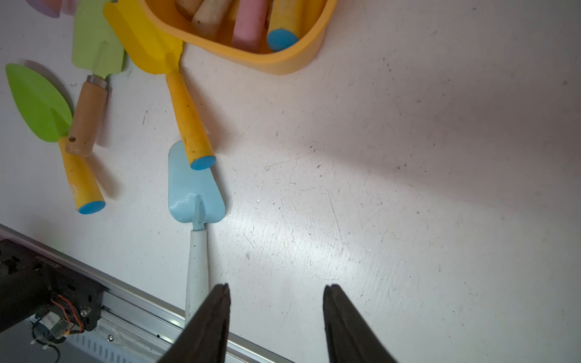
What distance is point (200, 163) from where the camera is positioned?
19.9cm

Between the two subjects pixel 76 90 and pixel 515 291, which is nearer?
pixel 515 291

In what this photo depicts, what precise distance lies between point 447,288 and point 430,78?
0.192 metres

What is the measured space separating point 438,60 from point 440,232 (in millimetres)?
150

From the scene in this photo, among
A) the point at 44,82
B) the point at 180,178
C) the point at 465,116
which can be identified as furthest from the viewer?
the point at 44,82

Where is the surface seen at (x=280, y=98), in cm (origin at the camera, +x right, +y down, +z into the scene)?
(0.0, -8.2, 21.5)

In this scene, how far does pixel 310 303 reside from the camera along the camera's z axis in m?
0.236

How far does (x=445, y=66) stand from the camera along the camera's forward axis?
183 millimetres

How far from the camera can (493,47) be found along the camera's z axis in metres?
0.174

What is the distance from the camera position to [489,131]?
0.596 feet

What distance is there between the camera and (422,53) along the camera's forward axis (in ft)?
0.607

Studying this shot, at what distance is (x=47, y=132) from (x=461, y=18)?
489 mm

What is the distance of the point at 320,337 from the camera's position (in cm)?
23.8

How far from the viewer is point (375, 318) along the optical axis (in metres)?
0.222

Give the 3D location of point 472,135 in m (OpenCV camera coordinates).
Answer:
(0.175, -0.038, 0.185)

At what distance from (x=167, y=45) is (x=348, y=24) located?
0.195m

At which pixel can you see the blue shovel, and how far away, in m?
(196, 195), 0.235 m

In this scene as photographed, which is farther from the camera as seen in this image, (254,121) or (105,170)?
(105,170)
